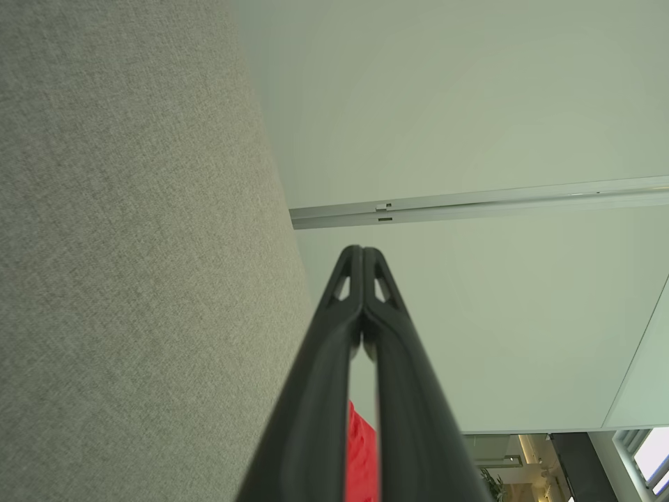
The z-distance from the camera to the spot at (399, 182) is 30.0 in.
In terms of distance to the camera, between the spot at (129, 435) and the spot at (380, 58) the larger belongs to the spot at (380, 58).
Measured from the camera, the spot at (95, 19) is 6.5 in away.
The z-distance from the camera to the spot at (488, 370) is 42.8 in.
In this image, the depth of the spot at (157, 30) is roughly 8.2 in.
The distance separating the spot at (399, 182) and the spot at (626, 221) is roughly 21.6 in.
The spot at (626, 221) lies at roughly 29.8 in from the camera.
